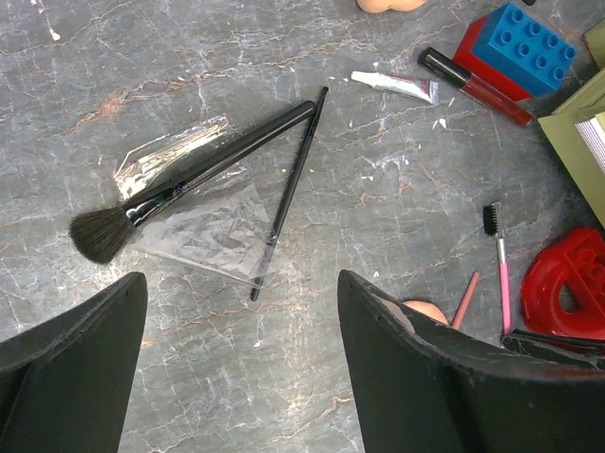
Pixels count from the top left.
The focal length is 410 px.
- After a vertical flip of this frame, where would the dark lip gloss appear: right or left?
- right
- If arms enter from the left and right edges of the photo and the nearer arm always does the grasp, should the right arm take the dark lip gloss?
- yes
